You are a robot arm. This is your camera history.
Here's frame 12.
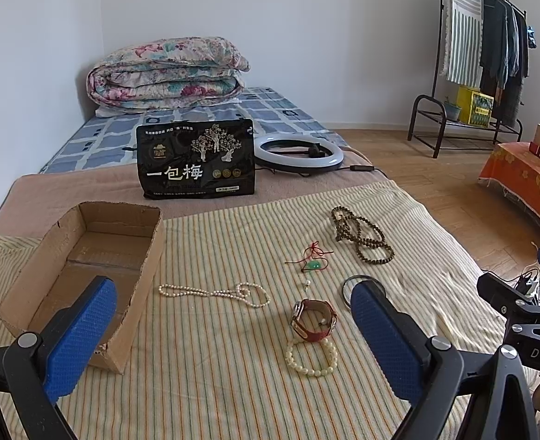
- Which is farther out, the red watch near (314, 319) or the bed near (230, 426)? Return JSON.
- {"result": "red watch"}
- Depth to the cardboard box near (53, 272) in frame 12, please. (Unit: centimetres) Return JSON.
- {"result_cm": 33.5}
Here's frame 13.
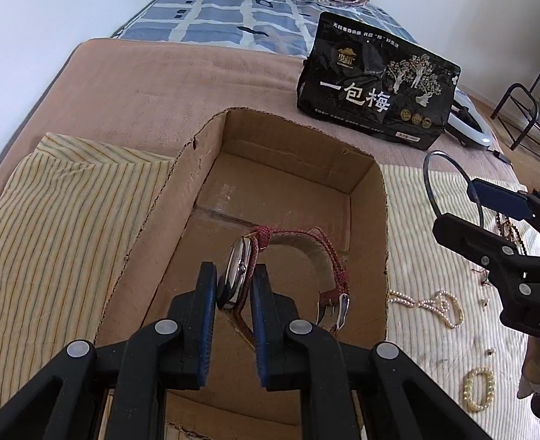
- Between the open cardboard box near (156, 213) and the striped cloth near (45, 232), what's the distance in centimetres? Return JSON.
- {"result_cm": 13.1}
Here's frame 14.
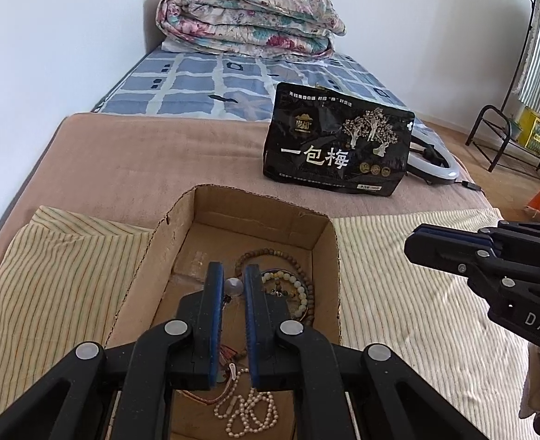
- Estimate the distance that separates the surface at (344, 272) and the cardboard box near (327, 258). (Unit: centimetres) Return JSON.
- {"result_cm": 5.9}
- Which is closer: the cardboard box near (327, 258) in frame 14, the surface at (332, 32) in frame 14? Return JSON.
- {"result": "cardboard box near (327, 258) in frame 14"}
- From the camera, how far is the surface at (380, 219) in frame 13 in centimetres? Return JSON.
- {"result_cm": 23.7}
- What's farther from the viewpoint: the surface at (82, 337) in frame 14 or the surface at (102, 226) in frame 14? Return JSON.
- {"result": "surface at (102, 226) in frame 14"}
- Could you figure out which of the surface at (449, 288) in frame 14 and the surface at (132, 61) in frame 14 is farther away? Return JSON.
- {"result": "surface at (132, 61) in frame 14"}
